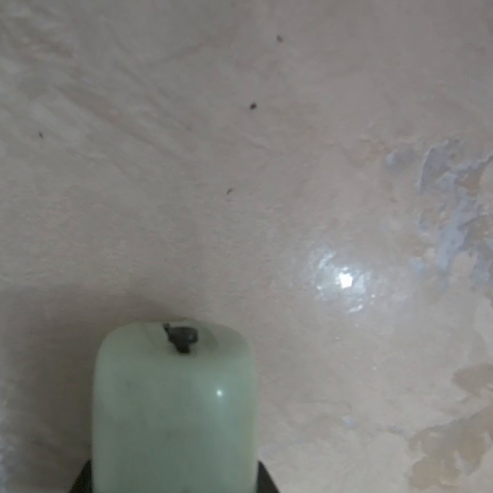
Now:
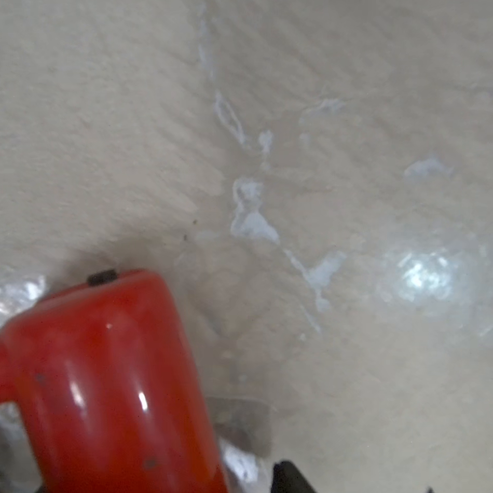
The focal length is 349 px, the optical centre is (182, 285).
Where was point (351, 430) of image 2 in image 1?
out of view
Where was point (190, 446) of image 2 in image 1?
moved
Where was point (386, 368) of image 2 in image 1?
out of view
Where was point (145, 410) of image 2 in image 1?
moved
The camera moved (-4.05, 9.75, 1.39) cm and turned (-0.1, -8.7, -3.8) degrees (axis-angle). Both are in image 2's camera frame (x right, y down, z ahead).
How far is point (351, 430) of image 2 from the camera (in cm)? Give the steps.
In image 1: out of view, so can't triangulate
Depth ~ 10.3 cm
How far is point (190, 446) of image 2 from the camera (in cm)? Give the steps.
In image 1: it moved, so can't triangulate
Depth ~ 6.6 cm
